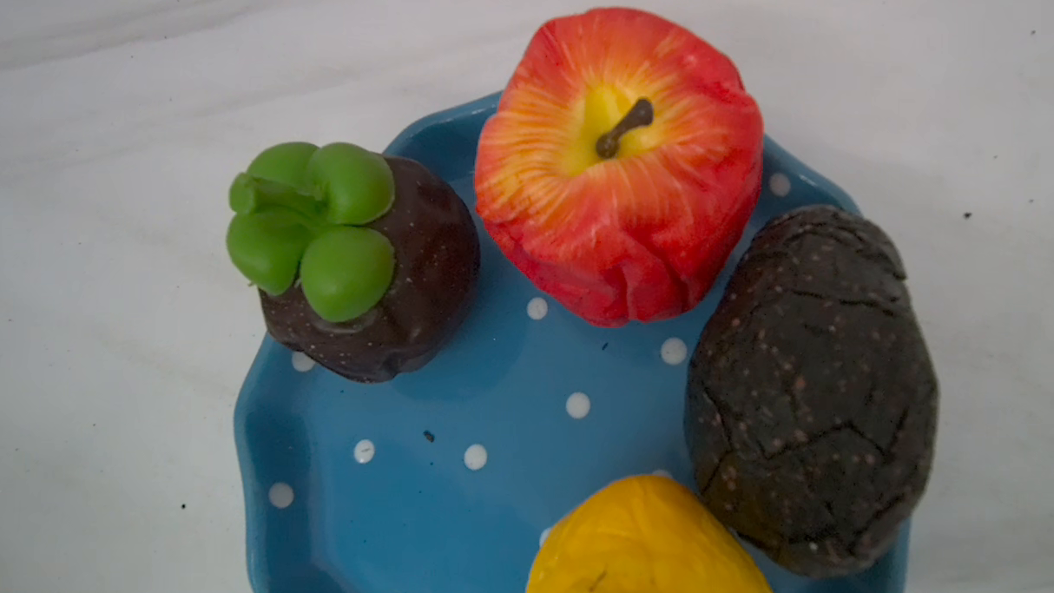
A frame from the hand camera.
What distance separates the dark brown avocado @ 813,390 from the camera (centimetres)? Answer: 11.4
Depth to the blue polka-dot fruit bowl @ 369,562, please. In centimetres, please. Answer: 17.7
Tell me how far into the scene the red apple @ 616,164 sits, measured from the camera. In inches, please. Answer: 4.7
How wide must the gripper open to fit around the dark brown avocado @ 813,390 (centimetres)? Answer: 5.0
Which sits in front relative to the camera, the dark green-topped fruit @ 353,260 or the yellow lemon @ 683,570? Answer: yellow lemon
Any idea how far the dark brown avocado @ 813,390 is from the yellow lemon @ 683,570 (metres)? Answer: 0.042
